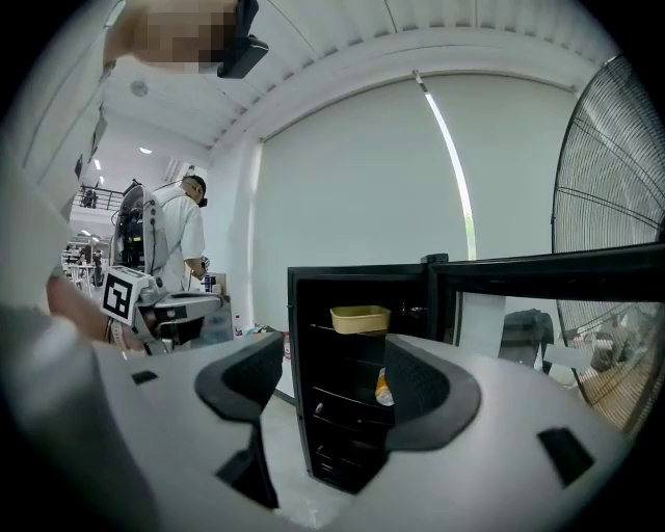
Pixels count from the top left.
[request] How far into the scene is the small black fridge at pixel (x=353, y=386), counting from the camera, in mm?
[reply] Approximately 555 millimeters
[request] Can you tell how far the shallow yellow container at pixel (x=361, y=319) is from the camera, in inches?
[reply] Approximately 14.8 inches
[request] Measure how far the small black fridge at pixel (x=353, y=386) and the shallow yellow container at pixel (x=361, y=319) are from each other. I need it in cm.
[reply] Approximately 41.8 centimeters
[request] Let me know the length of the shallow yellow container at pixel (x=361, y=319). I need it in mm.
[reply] Approximately 154 millimeters
